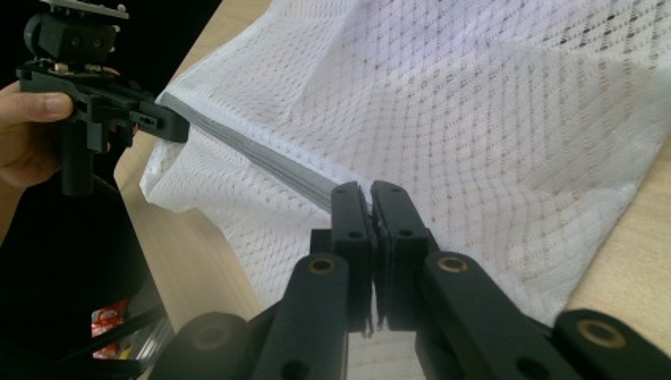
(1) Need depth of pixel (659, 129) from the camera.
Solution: 4.6 in.
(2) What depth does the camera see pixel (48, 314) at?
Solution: 46.8 in.
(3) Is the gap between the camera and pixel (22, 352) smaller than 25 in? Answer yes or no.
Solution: No.
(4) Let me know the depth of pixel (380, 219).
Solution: 3.4 in.
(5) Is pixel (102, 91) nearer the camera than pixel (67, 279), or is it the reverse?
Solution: Pixel (102, 91).
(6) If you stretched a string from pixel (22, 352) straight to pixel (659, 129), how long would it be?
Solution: 64.5 in.
